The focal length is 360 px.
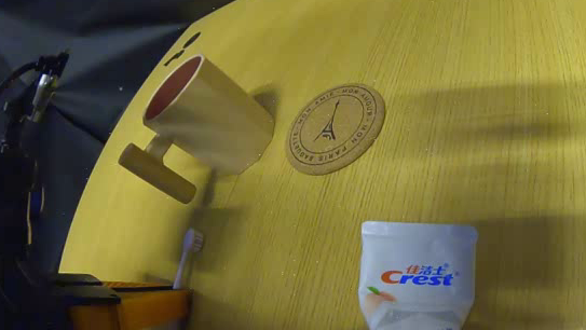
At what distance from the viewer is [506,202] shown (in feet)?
0.561

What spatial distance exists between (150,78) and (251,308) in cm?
79.1

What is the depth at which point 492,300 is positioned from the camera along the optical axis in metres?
0.148

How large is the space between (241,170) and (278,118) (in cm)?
7.2

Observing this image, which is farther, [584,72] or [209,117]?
[209,117]

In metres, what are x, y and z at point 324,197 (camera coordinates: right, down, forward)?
(0.023, 0.028, 0.263)

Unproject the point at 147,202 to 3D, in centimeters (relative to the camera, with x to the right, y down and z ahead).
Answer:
(-21.3, 5.3, 46.8)

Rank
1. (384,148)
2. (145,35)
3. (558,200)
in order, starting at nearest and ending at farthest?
(558,200) → (384,148) → (145,35)

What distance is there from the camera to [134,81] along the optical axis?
3.132 feet

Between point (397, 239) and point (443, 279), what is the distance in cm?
2.6

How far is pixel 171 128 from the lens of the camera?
29.5 cm

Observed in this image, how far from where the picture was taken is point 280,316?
0.232 metres

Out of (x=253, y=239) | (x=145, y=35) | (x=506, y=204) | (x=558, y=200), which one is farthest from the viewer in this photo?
(x=145, y=35)

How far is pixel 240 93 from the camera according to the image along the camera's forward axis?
0.321 meters

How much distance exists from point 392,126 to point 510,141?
9.4 centimetres

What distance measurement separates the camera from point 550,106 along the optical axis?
180 millimetres

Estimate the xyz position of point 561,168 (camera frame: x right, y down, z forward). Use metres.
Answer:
(0.153, 0.000, 0.157)

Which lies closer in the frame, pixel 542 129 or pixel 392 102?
pixel 542 129

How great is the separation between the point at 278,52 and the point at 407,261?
0.398 meters

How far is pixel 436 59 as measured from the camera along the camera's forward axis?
0.883 feet

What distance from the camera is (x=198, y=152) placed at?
326 mm

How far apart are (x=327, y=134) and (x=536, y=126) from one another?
0.559ft

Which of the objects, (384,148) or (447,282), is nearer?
(447,282)
